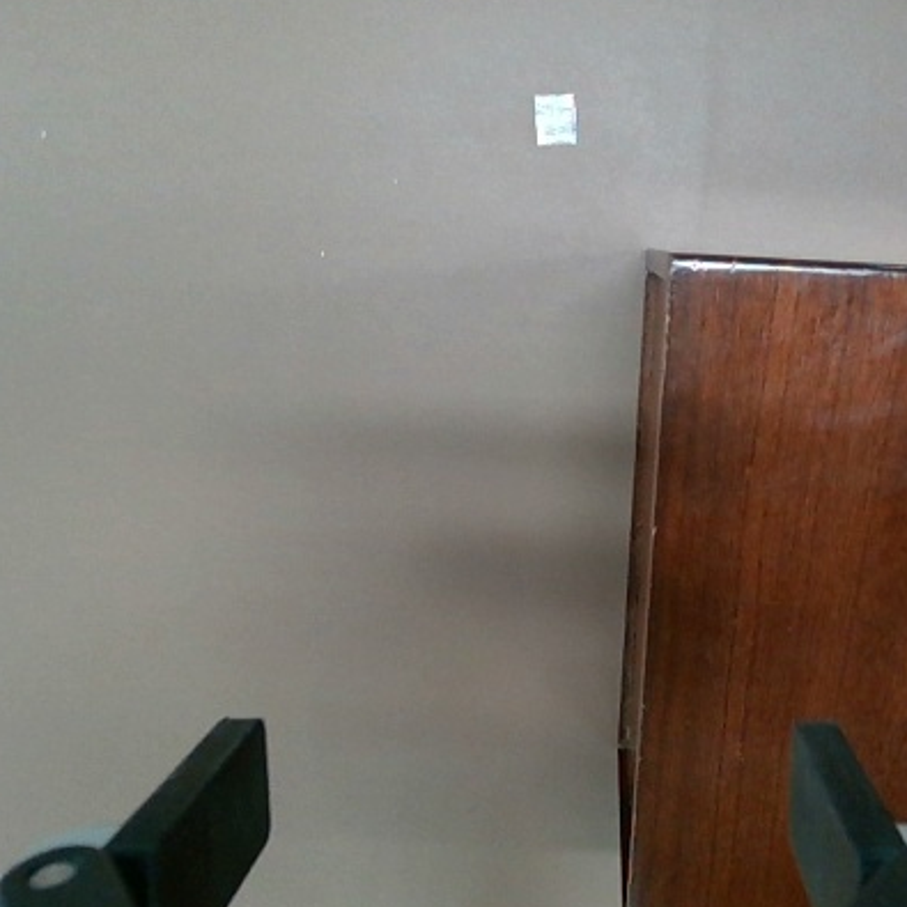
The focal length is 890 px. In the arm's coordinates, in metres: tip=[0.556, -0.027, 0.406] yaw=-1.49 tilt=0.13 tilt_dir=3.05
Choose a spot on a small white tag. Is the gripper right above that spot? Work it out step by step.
Small white tag: pixel (552, 109)
Where the gripper would land: (585, 376)
Error right in the image: about -0.018 m
Error up in the image: about 0.164 m
Image right, in the arm's axes = (cos(yaw), sin(yaw)) = (cos(-1.49), sin(-1.49)) = (0.081, -0.997)
Image up, in the arm's axes = (-sin(yaw), cos(yaw)) = (0.997, 0.081)
Move = error right * image right + error up * image up = -0.018 * (0.081, -0.997) + 0.164 * (0.997, 0.081) = (0.162, 0.031) m
Goal = tip + move = (0.556, -0.027) + (0.162, 0.031) = (0.718, 0.004) m
Distance to move = sqrt(0.162^2 + 0.031^2) = 0.165 m
Lined up (within 0.02 m)? 0.165 >= 0.02, so no
